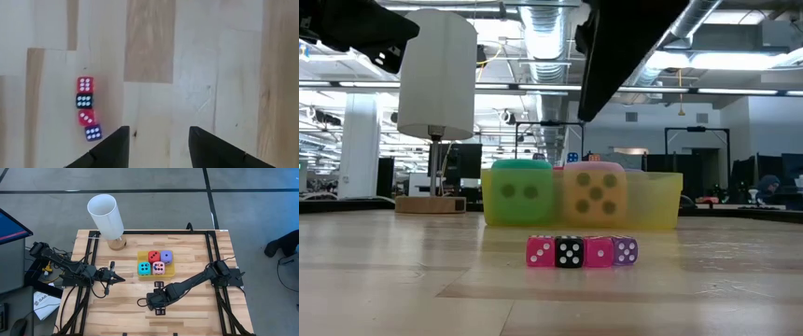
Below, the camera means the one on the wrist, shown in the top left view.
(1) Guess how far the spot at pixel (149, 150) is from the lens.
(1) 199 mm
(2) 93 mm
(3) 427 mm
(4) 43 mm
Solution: 1
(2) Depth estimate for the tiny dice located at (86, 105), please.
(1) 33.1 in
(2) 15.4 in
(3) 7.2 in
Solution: 3
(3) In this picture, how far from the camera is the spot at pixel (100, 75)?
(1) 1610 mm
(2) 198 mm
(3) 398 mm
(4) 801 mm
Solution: 2
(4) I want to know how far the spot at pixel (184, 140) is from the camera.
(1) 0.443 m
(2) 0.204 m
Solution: 2
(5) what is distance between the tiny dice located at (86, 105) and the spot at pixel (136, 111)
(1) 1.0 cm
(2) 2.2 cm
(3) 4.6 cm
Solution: 3
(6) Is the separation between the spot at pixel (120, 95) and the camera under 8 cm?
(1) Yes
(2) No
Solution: 2
